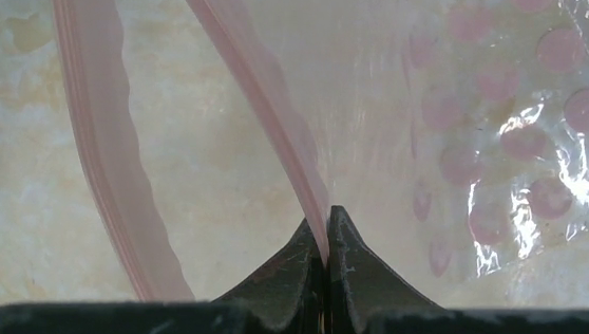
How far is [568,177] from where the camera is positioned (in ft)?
0.867

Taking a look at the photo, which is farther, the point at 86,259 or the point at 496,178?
the point at 86,259

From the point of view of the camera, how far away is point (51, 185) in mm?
375

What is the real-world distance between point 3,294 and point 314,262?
1.306ft

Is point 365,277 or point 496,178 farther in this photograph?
point 496,178

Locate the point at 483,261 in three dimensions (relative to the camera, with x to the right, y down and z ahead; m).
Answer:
(0.122, 0.061, 0.285)

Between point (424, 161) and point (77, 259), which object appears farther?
point (77, 259)

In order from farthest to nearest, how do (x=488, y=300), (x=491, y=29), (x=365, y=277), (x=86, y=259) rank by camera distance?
(x=86, y=259) > (x=488, y=300) > (x=491, y=29) > (x=365, y=277)

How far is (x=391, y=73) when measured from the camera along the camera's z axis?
0.288 m

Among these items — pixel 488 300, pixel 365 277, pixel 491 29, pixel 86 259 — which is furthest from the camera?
pixel 86 259

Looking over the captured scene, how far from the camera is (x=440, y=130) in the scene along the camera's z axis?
283mm

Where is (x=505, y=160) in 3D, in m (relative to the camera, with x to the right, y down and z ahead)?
(0.132, -0.004, 0.274)

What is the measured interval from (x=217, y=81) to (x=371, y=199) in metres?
0.133

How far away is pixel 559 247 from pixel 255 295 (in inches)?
10.19

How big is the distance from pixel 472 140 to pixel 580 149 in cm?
6.4

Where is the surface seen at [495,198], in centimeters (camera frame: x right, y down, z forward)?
(12.8, 2.0, 27.8)

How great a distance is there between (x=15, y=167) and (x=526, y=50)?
1.270 feet

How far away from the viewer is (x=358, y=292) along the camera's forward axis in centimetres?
8.0

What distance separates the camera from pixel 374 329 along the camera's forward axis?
3.6cm

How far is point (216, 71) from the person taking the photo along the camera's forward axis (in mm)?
323

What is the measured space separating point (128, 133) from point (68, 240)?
0.327 ft

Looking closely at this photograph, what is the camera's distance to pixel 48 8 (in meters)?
0.356

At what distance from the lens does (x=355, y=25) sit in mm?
293
